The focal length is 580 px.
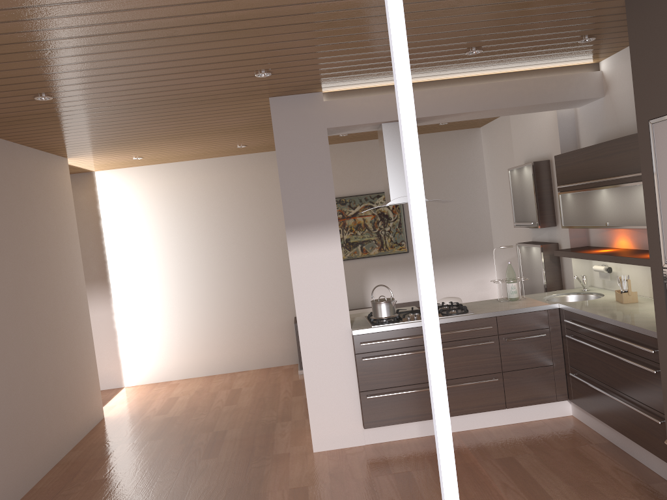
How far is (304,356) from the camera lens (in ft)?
14.3

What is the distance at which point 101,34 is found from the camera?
263 centimetres

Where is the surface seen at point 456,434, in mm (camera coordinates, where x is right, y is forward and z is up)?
(944, 4419, -1413)

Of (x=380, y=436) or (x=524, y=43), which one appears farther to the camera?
(x=380, y=436)

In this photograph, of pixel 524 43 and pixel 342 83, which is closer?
pixel 524 43

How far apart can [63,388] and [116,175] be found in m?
2.93

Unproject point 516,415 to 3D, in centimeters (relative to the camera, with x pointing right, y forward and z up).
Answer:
(142, 449, -129)

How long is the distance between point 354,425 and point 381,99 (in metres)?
2.48

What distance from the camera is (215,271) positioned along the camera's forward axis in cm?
723

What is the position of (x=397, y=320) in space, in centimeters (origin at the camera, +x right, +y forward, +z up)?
(49, 441, -54)

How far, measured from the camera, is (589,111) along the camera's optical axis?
469 centimetres

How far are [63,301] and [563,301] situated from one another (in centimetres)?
446

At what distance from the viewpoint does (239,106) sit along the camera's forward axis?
14.6ft

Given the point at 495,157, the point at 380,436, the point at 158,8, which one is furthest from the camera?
the point at 495,157

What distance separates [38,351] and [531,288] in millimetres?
4423

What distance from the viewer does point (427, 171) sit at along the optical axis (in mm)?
7337

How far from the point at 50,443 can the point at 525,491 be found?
12.2 ft

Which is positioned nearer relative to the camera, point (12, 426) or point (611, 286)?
point (12, 426)

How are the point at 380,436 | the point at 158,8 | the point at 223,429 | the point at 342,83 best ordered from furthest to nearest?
the point at 223,429
the point at 380,436
the point at 342,83
the point at 158,8

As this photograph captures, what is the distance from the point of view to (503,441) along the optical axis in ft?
13.7

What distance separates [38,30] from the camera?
2.49 m

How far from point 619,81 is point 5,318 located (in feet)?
15.9

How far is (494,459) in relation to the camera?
3.91m
